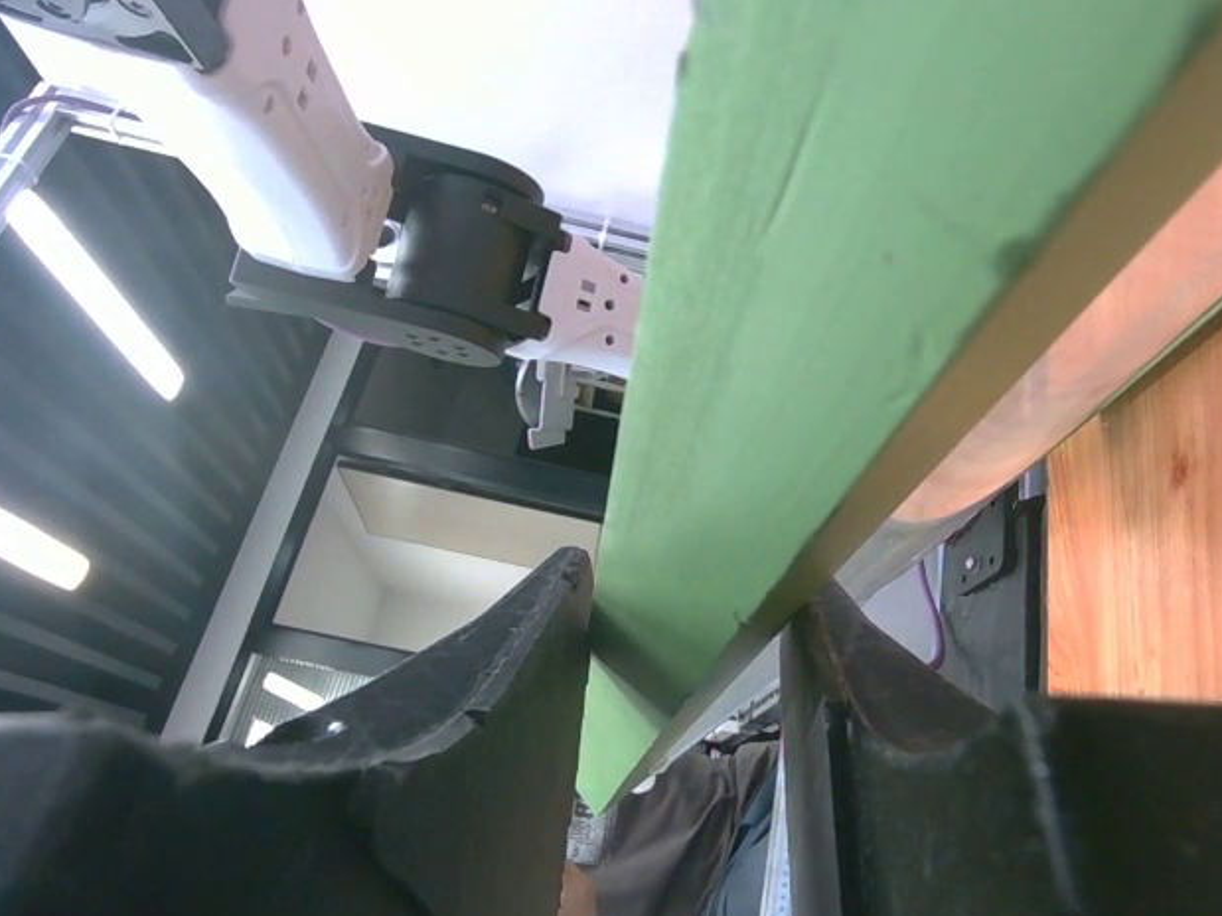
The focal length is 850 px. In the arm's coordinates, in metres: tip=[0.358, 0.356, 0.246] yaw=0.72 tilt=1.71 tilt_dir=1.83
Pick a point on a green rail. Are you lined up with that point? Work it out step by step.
Green rail: pixel (871, 255)
Where the gripper would land, going straight down: right of the image
Offset right in the image ≈ 0.068 m, after correcting for the viewing angle (in raw pixels, the point is left of the landing spot)
Offset up in the image ≈ -0.069 m
Image right, in the arm's axes = (cos(yaw), sin(yaw)) = (cos(0.72), sin(0.72)) = (0.752, 0.659)
Image up, in the arm's axes = (-sin(yaw), cos(yaw)) = (-0.659, 0.752)
Move = offset right * image right + offset up * image up = 0.068 * (0.752, 0.659) + (-0.069) * (-0.659, 0.752) = (0.097, -0.007) m
New position = tip + move = (0.358, 0.356) + (0.097, -0.007) = (0.455, 0.349) m
Distance to move = sqrt(0.097^2 + (-0.007)^2) = 0.097 m
Lined up (within 0.02 m)? 0.097 >= 0.02, so no
